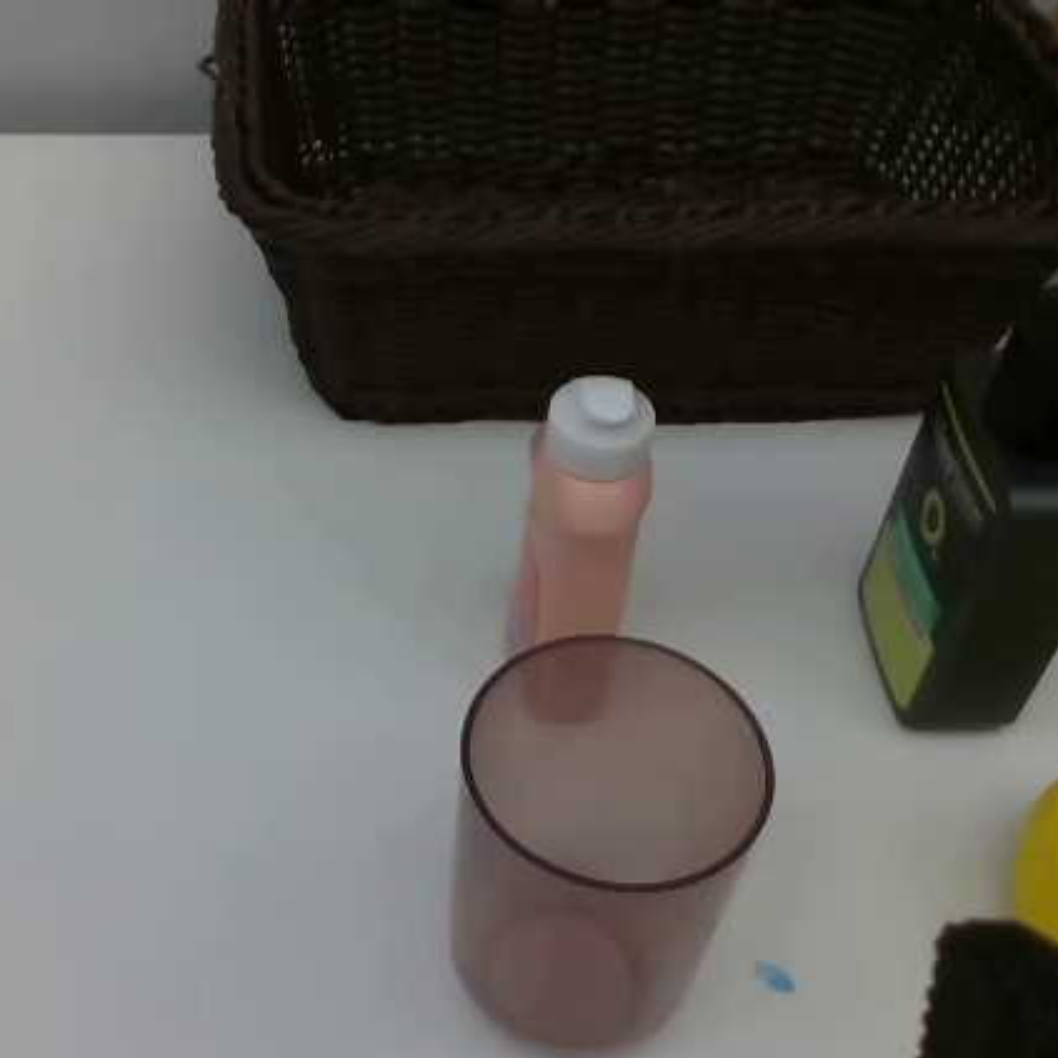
the tinted cup grasp width	7 centimeters
